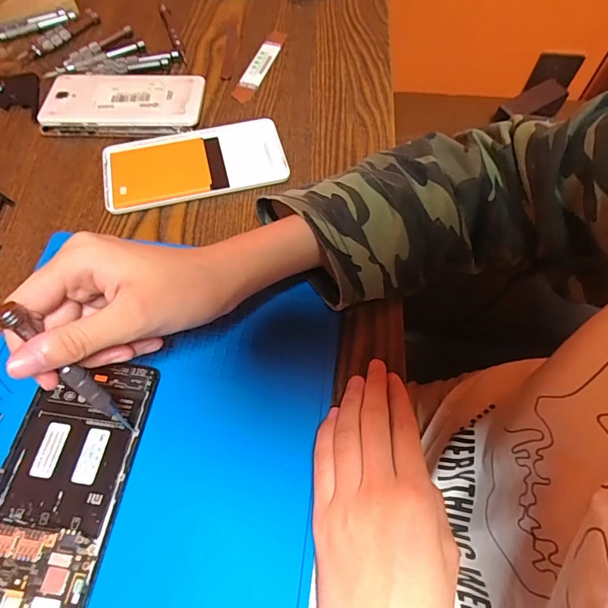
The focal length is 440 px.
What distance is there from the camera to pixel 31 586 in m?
0.22

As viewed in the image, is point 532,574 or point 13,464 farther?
point 532,574

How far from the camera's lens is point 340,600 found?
20.7 cm

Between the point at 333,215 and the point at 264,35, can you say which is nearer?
the point at 333,215

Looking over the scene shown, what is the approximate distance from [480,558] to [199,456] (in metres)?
0.28

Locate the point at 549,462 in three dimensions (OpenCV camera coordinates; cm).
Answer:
(18.9, 12.2, 33.7)

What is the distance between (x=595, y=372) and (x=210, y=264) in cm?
25.7

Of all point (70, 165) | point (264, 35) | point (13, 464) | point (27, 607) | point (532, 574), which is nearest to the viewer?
point (27, 607)

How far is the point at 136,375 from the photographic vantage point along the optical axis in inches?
11.15

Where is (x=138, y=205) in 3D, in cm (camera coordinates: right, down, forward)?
(-13.6, -8.1, 35.9)

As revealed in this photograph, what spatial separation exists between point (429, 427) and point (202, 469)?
1.035ft

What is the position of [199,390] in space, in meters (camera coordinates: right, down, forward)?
(-0.067, 0.055, 0.281)

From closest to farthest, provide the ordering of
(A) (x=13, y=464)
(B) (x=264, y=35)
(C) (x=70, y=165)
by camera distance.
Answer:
(A) (x=13, y=464)
(C) (x=70, y=165)
(B) (x=264, y=35)

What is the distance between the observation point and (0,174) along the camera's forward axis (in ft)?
1.24

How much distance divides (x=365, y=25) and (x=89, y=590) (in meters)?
0.57

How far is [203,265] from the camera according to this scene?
24.1 cm

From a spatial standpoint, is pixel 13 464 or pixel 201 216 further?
pixel 201 216

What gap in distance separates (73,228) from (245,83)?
22.5 centimetres

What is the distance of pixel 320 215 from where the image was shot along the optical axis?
0.28 meters

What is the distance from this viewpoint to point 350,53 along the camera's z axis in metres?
0.47

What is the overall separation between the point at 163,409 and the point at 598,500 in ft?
0.91

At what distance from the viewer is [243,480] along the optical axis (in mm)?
258

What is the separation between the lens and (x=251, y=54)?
468mm
